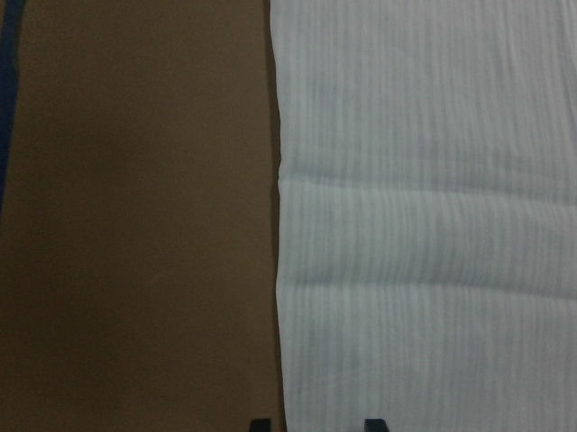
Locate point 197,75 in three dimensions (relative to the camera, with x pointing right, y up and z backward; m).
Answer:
(-0.039, 0.061, -0.178)

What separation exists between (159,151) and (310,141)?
6.3 cm

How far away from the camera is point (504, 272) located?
176 mm

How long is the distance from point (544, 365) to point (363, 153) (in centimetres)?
11.5

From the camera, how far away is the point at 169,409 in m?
0.156

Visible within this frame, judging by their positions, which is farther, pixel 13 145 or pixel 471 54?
pixel 471 54

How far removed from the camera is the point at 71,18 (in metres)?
0.176

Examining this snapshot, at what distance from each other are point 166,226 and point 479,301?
13.1 centimetres

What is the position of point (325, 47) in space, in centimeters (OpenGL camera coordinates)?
(1.6, 7.6, -18.5)

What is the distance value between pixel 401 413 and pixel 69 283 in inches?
5.40

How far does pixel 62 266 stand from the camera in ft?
0.524

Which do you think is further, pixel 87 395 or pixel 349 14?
pixel 349 14

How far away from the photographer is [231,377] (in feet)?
0.524

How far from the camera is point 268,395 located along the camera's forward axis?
0.160 meters

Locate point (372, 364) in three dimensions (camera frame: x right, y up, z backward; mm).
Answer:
(33, -58, -165)

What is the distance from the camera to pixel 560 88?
0.195m

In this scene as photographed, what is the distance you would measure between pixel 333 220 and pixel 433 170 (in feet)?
0.163

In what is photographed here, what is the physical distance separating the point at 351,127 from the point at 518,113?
0.258ft

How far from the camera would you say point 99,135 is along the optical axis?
0.169 meters

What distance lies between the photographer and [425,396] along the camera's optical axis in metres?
0.165

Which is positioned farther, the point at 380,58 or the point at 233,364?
the point at 380,58
